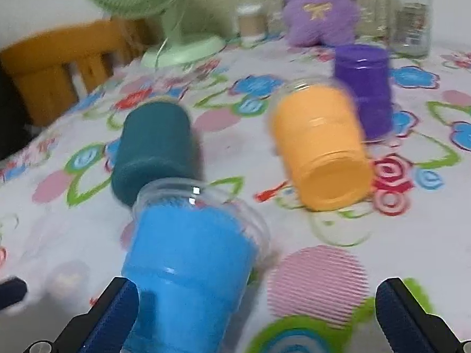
- If a second camera were placed far out along the first camera's view direction, facing back at it, which object would it see as more distant, the dark teal cup at pixel (157, 142) or the blue cup at pixel (195, 250)?
- The blue cup.
- Viewed from the camera, which direction does the purple cup at pixel (360, 64) move if it trades places with the dark teal cup at pixel (157, 142): right or left?
- Left.
- If someone looked at this image through the back of the sheet, on which side of the orange cup at pixel (316, 128) would they see the dark teal cup at pixel (157, 142), left or right?
- Right.
- To put the blue cup at pixel (195, 250) on the opposite side of the orange cup at pixel (316, 128) in the camera's view, should it be moved right or left?
- Right.
- Suppose a light puff of air blows the purple cup at pixel (360, 64) slightly toward the camera's right. Do the purple cup at pixel (360, 64) and the blue cup at pixel (195, 250) end up further apart or closer together?
- Further apart.
